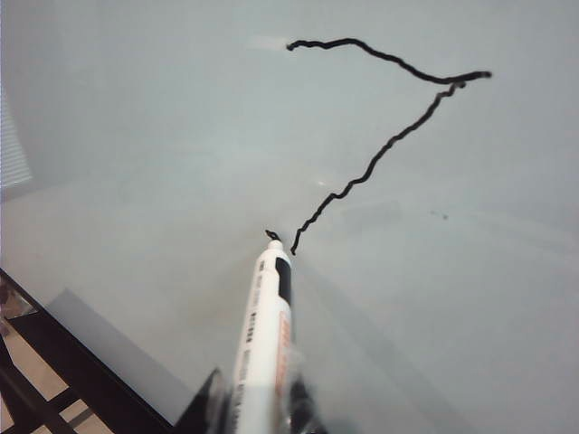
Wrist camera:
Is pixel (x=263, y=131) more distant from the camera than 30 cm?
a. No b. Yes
a
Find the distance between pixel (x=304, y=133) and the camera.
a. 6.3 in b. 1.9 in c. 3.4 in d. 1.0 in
a
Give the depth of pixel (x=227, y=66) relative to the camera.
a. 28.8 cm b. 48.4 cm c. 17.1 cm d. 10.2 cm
c
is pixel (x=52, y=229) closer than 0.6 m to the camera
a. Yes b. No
a
